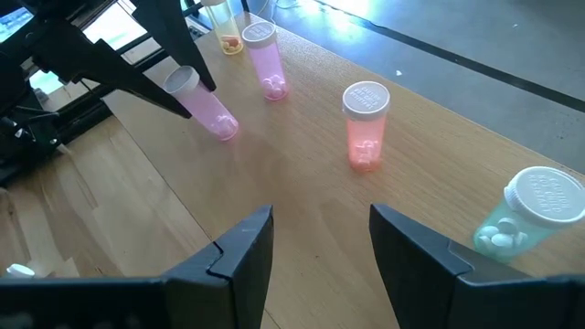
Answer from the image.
Query: how do i move the hand so it points straight at the pink medicine bottle at pixel (259, 35), left/right and up/down
Result: In its own frame, the gripper should go toward the pink medicine bottle at pixel (259, 35) by 4.1 cm left and 6.9 cm up.
Query: Tell me the along-axis distance from the gripper's tips to the pink medicine bottle at pixel (259, 35).
Result: The fingertips would draw level with the pink medicine bottle at pixel (259, 35) after a forward move of 14.6 cm.
